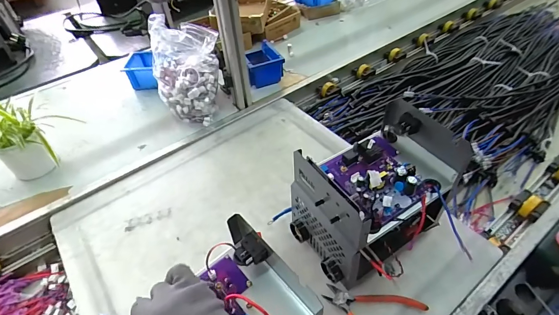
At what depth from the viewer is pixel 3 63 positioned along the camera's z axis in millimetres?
1093

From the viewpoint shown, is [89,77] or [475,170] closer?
[475,170]

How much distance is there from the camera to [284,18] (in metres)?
1.109

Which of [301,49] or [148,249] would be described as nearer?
[148,249]

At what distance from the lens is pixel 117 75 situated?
1.039 metres

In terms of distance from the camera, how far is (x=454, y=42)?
3.643 ft

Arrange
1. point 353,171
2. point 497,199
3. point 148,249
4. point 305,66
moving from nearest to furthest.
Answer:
point 353,171 → point 148,249 → point 497,199 → point 305,66

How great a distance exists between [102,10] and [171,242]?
1154 millimetres

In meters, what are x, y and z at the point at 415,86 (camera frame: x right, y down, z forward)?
(0.393, -0.205, 0.954)

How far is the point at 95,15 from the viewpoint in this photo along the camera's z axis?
1.329m

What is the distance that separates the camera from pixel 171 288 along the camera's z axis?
31.7 centimetres

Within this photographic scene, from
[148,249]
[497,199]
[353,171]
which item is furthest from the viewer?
[497,199]

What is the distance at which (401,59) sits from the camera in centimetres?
103.7

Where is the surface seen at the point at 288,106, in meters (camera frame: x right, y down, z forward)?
(0.023, -0.130, 0.849)

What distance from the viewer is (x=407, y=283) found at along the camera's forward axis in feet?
1.659

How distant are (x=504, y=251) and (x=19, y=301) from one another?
33.60 inches

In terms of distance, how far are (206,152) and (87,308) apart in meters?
0.371

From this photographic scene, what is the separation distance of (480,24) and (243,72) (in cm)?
93.9

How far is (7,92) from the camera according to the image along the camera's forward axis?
0.957 m

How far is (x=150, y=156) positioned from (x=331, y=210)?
487mm

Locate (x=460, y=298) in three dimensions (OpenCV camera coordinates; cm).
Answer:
(26.7, 20.8, 48.7)

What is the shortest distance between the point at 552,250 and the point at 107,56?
4.178ft
